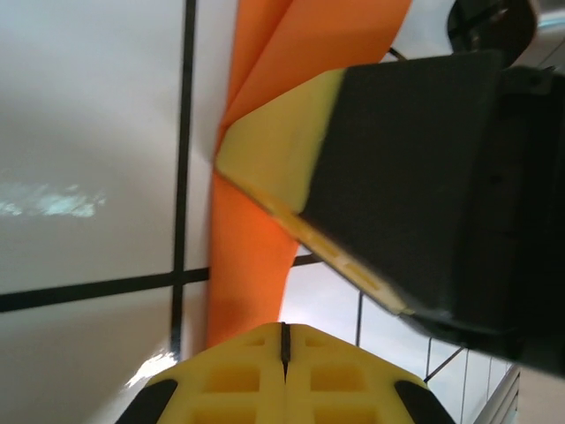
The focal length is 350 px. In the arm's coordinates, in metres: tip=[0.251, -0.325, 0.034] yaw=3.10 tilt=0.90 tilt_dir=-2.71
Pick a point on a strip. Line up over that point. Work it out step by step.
Strip: at (252, 238)
Going straight down, the gripper lands at: (230, 318)
Gap right in the image ~ 0.008 m
Gap up in the image ~ 0.024 m
Image right, in the arm's axes = (cos(yaw), sin(yaw)) = (cos(3.10), sin(3.10)) = (-0.999, 0.042)
Image up, in the arm's axes = (-sin(yaw), cos(yaw)) = (-0.042, -0.999)
Move = gap right * image right + gap up * image up = 0.008 * (-0.999, 0.042) + 0.024 * (-0.042, -0.999) = (-0.009, -0.024) m
Goal = tip + move = (0.251, -0.325) + (-0.009, -0.024) = (0.242, -0.349) m
Distance to move = sqrt((-0.009)**2 + (-0.024)**2) = 0.026 m
Lined up before the move (within 0.02 m)? 0.026 >= 0.02, so no
